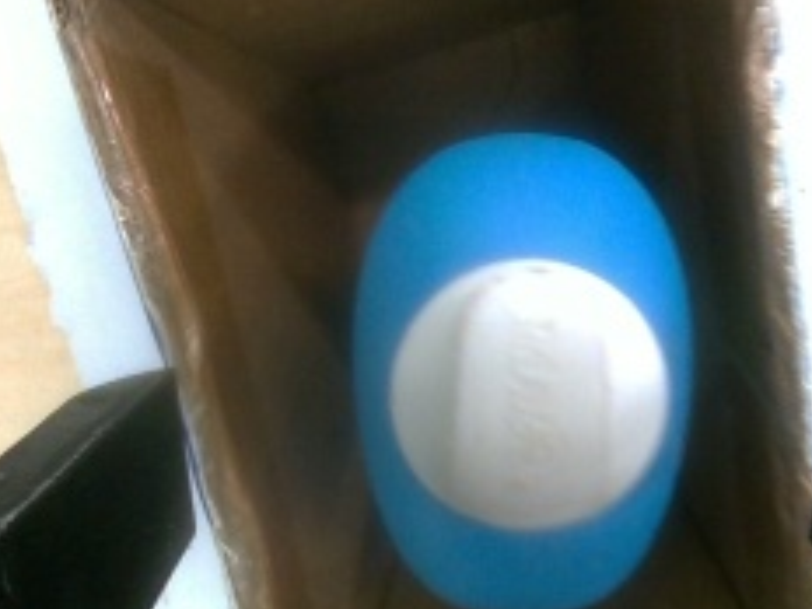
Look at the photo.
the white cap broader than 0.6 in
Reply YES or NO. YES
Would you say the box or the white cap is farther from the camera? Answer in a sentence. It's the box.
